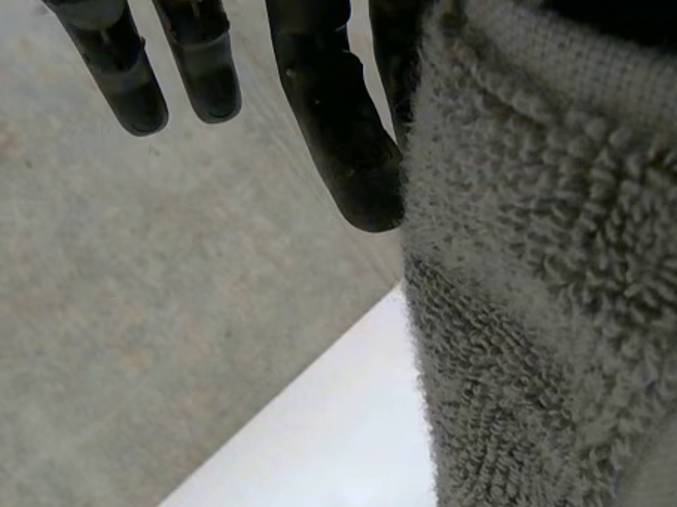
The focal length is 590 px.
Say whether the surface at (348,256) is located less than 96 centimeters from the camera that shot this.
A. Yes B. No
A
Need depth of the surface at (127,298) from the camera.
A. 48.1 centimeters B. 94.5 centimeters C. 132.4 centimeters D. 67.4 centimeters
D
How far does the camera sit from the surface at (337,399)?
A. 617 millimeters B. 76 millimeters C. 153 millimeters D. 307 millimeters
A
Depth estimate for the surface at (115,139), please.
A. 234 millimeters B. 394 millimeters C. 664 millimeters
C
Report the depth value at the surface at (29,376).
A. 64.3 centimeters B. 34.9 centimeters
A
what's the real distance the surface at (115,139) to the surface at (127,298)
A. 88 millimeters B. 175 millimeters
B
